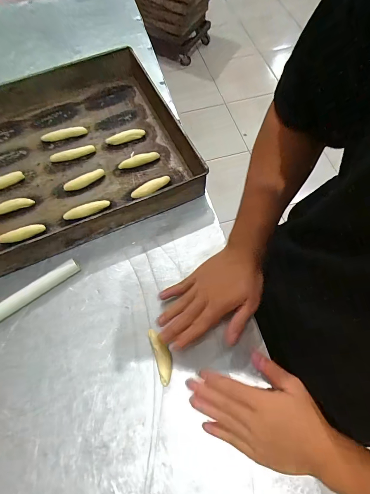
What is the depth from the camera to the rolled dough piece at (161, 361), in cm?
37.8
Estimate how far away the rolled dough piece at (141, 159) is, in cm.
53.1
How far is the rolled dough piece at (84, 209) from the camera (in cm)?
48.4
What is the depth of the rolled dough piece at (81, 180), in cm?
51.1
